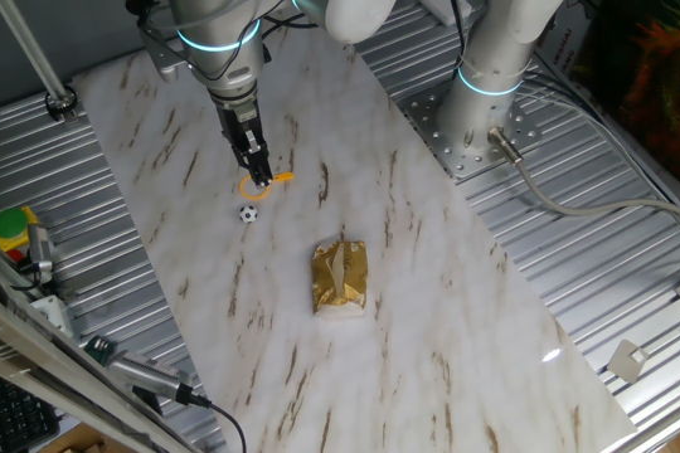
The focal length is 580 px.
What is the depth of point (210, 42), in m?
0.67
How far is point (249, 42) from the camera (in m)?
0.70
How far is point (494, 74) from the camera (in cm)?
104.2
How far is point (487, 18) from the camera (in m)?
0.97
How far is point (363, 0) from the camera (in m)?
0.62
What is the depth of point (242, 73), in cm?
73.4
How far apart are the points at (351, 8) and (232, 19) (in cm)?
14.0
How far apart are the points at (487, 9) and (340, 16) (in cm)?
43.7
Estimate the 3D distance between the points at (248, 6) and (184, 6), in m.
0.07
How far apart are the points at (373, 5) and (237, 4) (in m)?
0.15
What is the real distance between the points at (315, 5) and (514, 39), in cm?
46.3
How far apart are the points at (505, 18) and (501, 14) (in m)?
0.009
